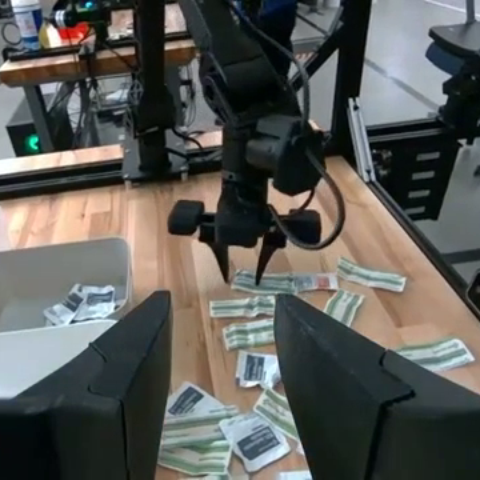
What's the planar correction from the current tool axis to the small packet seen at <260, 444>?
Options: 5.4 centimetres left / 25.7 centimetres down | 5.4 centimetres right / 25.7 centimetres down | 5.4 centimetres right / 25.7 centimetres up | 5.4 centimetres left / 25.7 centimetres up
5.4 centimetres right / 25.7 centimetres down
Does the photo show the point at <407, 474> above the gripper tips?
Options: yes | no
no
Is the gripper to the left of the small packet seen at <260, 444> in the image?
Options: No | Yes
Yes
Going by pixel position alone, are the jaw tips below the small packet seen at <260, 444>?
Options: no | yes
no
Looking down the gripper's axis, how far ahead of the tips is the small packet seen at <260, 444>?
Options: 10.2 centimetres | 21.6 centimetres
21.6 centimetres
